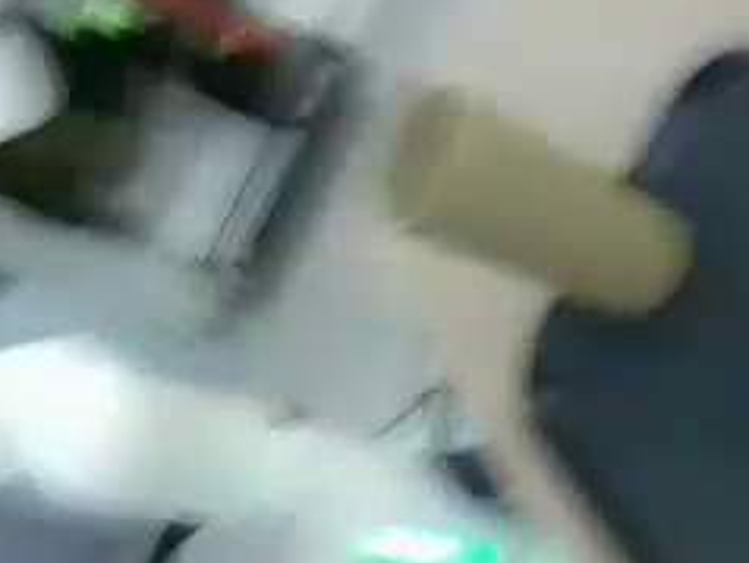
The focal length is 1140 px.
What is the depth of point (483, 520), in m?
0.954
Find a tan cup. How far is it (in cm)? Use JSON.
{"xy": [479, 180], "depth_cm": 53.9}
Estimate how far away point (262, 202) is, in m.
4.262
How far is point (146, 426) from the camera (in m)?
0.834
